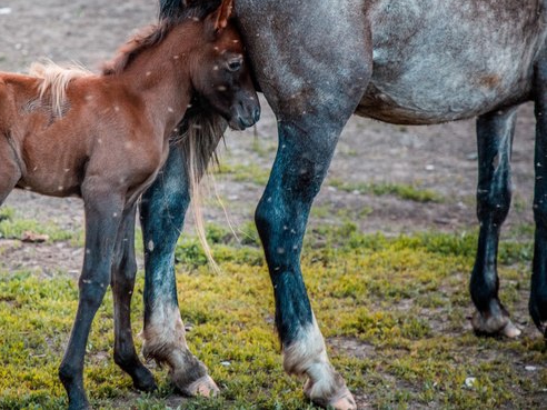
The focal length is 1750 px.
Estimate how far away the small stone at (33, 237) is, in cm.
1355.5
